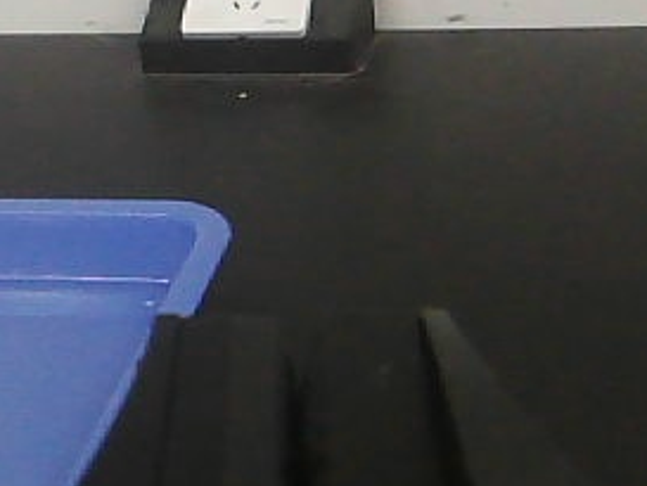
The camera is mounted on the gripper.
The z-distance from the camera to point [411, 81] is 723 millimetres.
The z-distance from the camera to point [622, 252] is 517 millimetres.
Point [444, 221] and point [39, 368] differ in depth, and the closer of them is point [39, 368].
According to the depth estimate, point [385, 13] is 823 millimetres from the camera.
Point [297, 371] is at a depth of 108 millimetres.
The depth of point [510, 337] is 465 millimetres.
